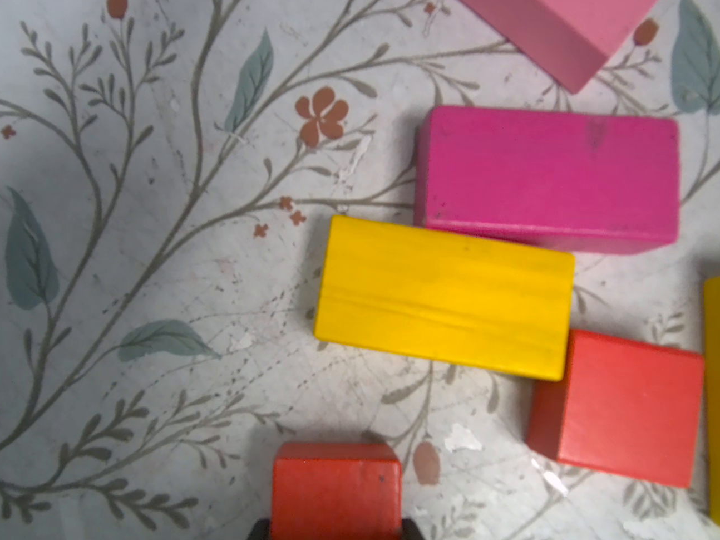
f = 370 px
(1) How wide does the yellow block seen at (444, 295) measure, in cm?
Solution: 2.8
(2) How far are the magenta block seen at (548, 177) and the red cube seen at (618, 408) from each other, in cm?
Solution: 5.2
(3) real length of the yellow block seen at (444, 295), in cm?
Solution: 5.8
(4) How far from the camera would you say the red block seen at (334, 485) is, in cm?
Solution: 8.3
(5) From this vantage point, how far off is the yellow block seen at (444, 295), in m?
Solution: 0.087
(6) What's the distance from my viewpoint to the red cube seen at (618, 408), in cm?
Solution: 8.5
